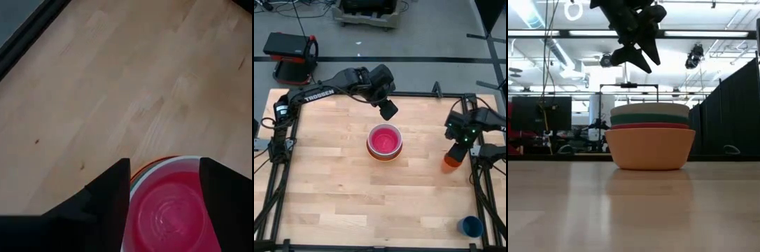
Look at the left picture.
depth at the pink bowl at (167, 209):
27.6 cm
wrist frame vert delta from the tool axis to the pink bowl at (167, 209):
Down by 13.3 cm
the pink bowl at (167, 209) left-right relation to gripper:
Right
